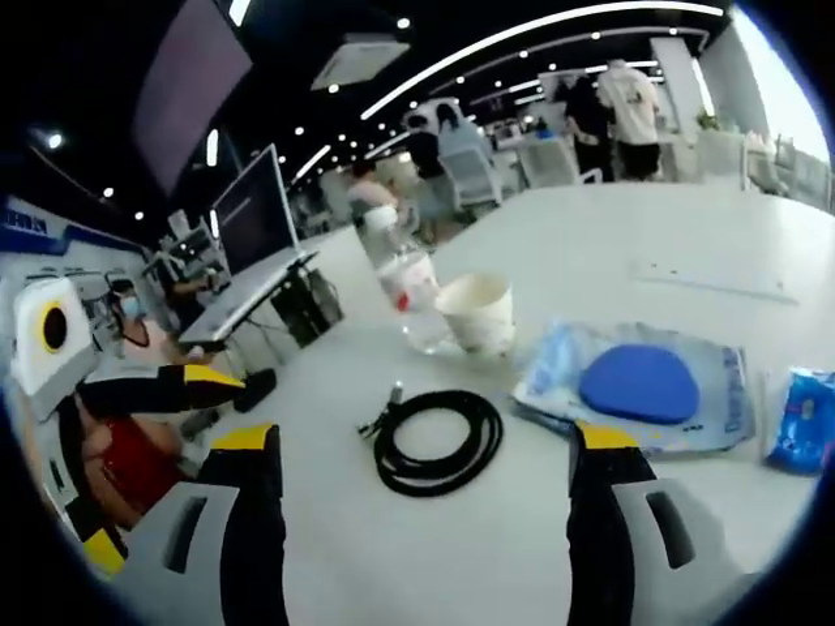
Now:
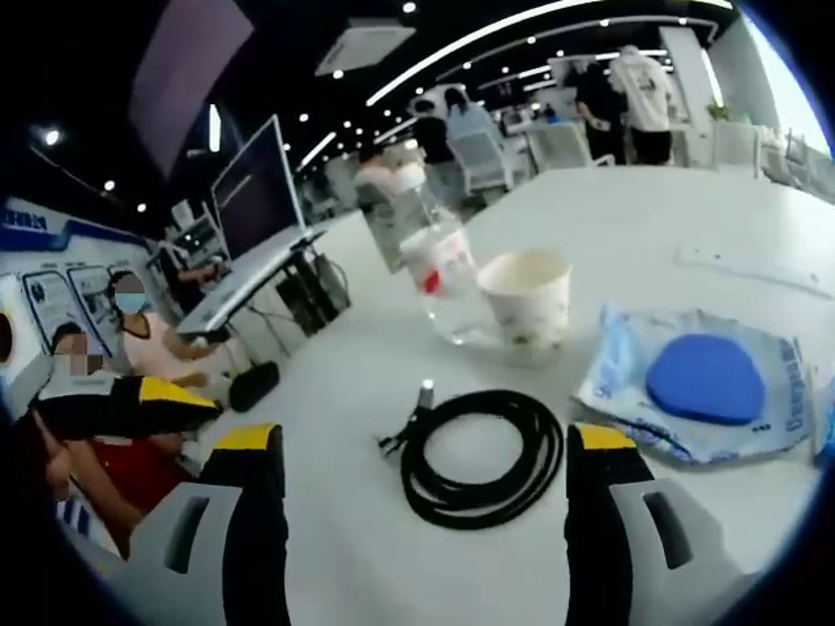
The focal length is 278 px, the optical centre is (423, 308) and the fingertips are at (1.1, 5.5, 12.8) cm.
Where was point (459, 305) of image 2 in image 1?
[428, 321]
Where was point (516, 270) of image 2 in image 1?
[464, 293]
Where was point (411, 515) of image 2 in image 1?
[382, 487]
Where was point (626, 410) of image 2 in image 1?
[555, 407]
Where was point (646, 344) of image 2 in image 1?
[583, 353]
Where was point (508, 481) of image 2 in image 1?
[457, 458]
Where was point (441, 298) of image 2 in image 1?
[410, 315]
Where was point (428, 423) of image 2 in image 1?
[397, 415]
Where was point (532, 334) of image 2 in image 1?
[480, 345]
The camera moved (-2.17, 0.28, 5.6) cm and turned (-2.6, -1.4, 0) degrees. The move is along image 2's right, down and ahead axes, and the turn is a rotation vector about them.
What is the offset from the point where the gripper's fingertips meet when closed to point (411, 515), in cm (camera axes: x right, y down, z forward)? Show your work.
Same point in image 1: (382, 487)
Lens distortion: too large to triangulate
Depth ≈ 14.4 cm
Right of the camera ≈ -0.7 cm
Down from the camera ≈ 13.6 cm
From the fingertips = (right, down, depth) − fingertips = (-0.7, 13.6, 14.4) − (1.1, 5.5, 12.8) = (-1.8, 8.1, 1.6) cm
Would the fingertips close on that exact spot? no
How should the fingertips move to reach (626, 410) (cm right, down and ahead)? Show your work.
Same point in image 1: (555, 407)
Lens distortion: too large to triangulate
Depth ≈ 13.3 cm
Right of the camera ≈ 13.0 cm
Down from the camera ≈ 6.5 cm
From the fingertips = (right, down, depth) − fingertips = (13.0, 6.5, 13.3) − (1.1, 5.5, 12.8) = (11.9, 1.0, 0.5) cm
Would the fingertips close on that exact spot? no
